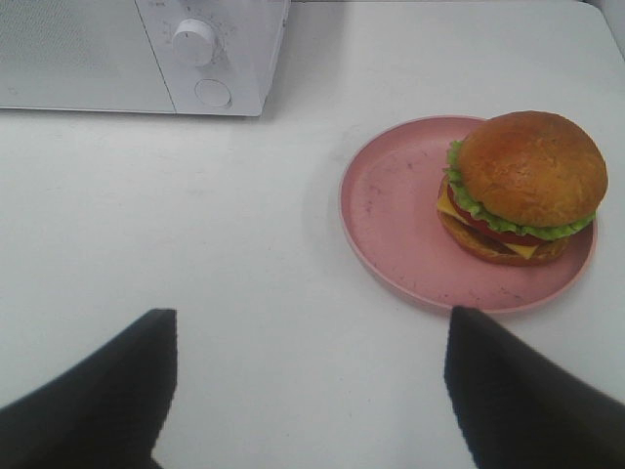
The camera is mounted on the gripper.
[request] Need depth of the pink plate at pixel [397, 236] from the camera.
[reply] 0.427 meters.
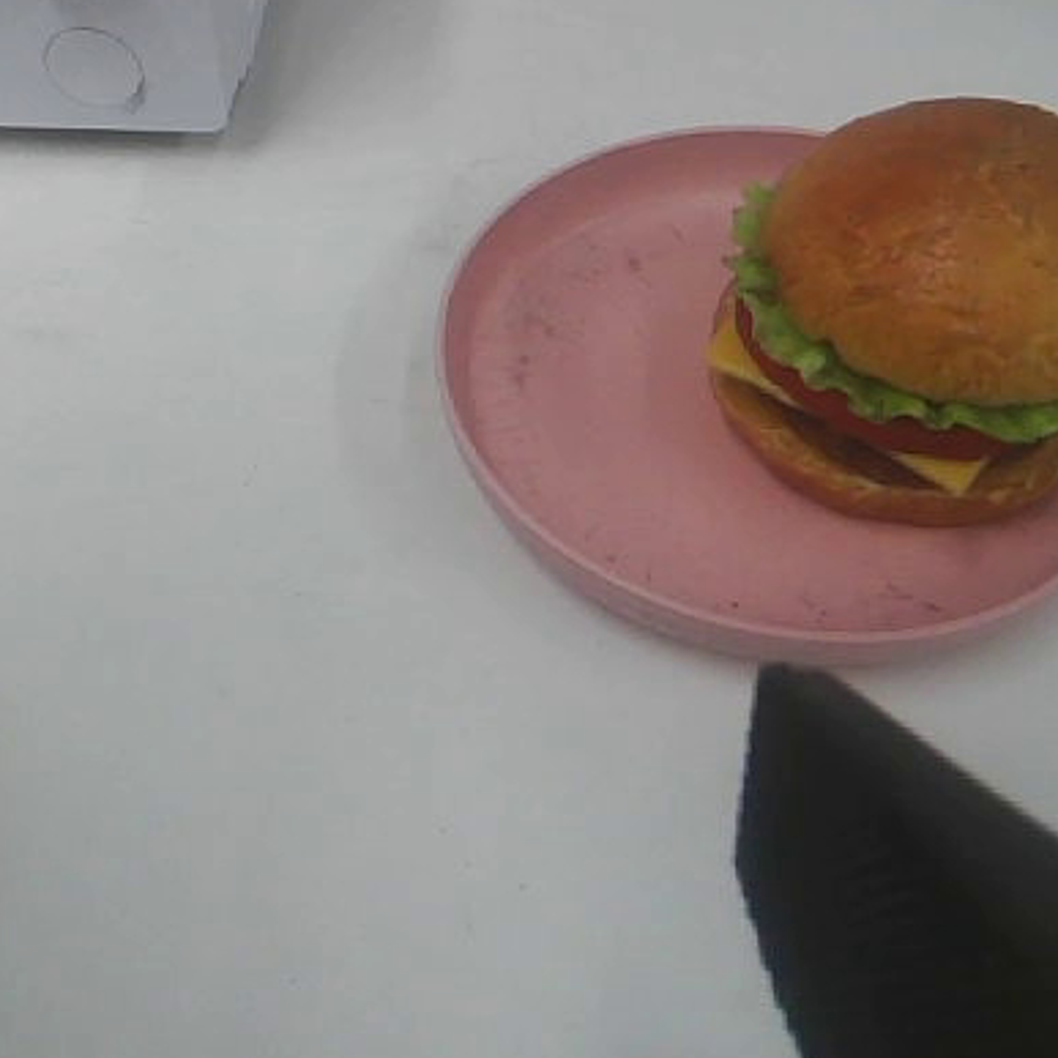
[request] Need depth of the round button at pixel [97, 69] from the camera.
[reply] 0.507 meters.
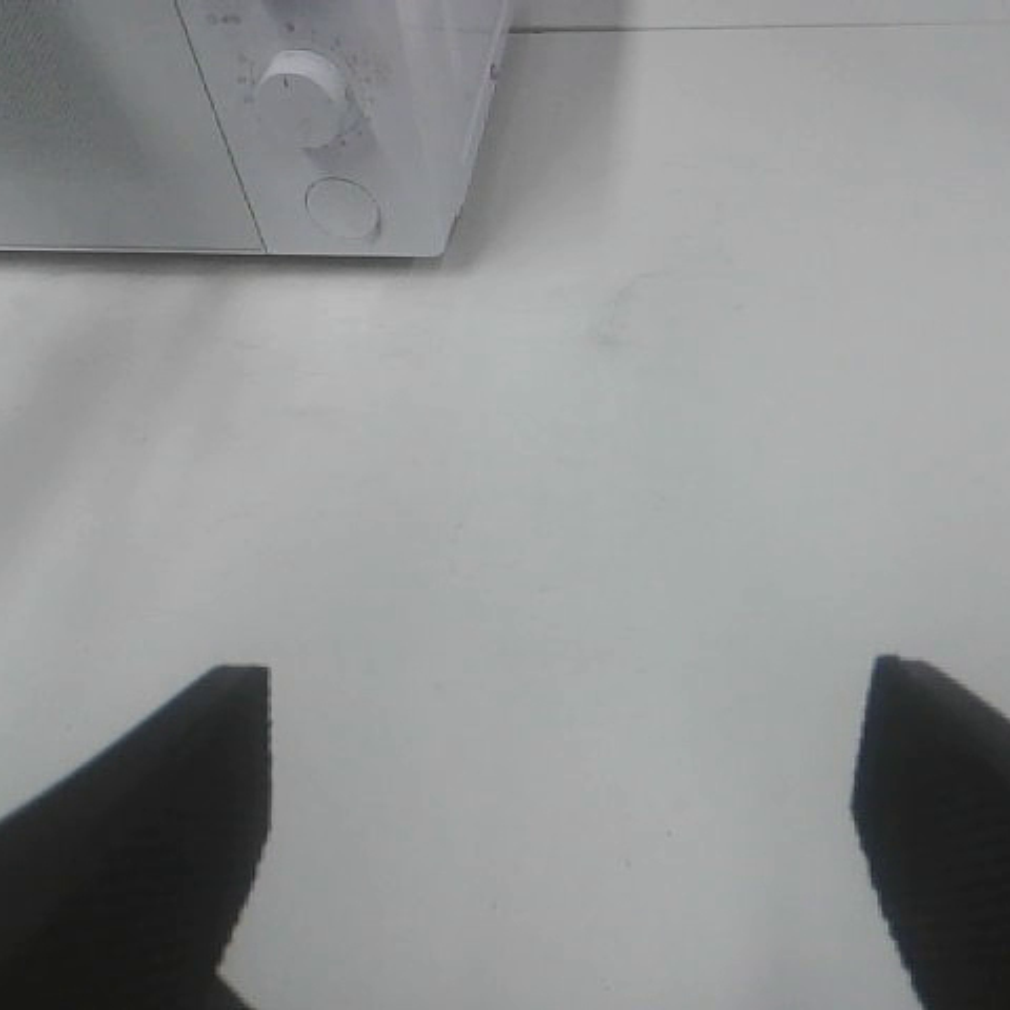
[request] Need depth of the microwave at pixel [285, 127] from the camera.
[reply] 0.458 meters.
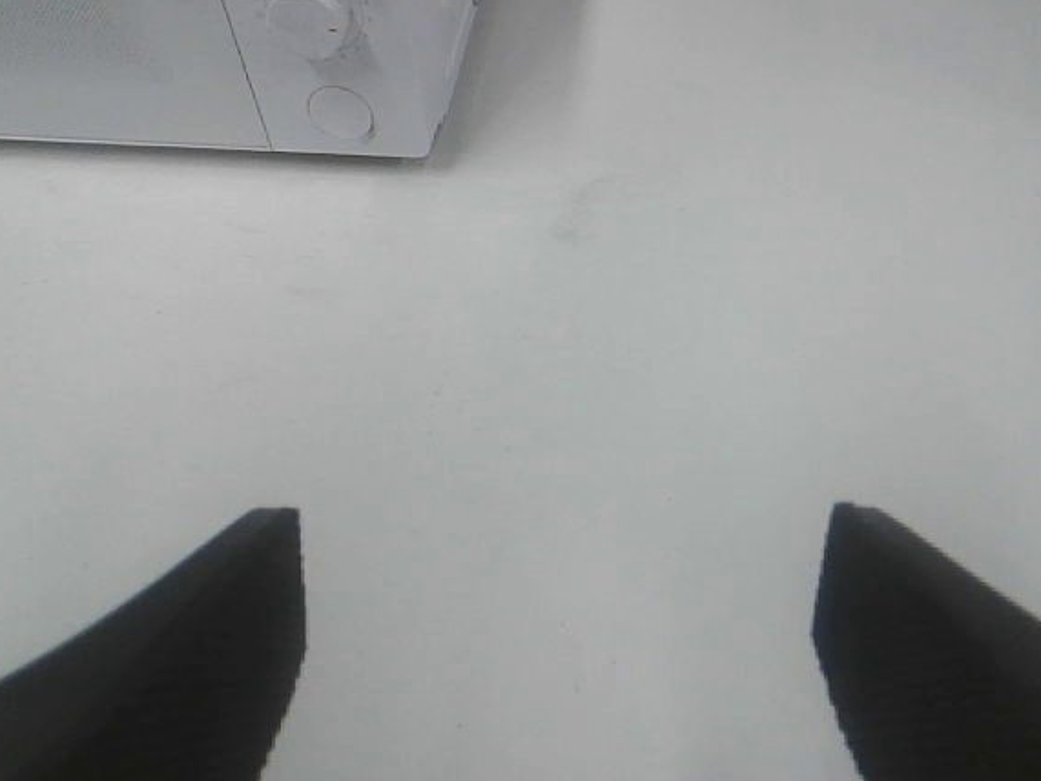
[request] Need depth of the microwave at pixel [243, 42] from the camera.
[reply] 0.478 meters.
